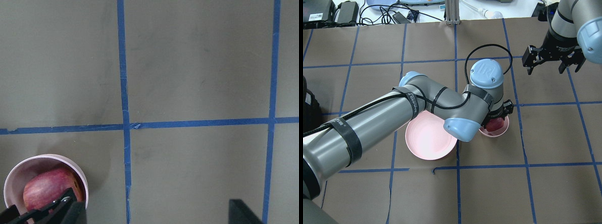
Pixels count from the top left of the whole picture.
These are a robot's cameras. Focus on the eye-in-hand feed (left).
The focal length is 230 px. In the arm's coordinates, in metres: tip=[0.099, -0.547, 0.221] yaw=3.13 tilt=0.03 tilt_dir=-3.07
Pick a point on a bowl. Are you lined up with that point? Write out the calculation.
Bowl: pixel (21, 169)
Spot straight below the gripper: (143, 144)
Offset right in the picture ≈ -0.178 m
Offset up in the picture ≈ -0.024 m
Picture right, in the arm's axes = (cos(yaw), sin(yaw)) = (cos(3.13), sin(3.13)) = (-1.000, 0.012)
Picture up, in the arm's axes = (-sin(yaw), cos(yaw)) = (-0.012, -1.000)
Move = offset right * picture right + offset up * picture up = -0.178 * (-1.000, 0.012) + (-0.024) * (-0.012, -1.000) = (0.178, 0.022) m
Target = tip + move = (0.099, -0.547) + (0.178, 0.022) = (0.277, -0.525) m
Distance to move = sqrt(0.178^2 + 0.022^2) = 0.179 m
Lined up (within 0.02 m)? 0.179 >= 0.02, so no
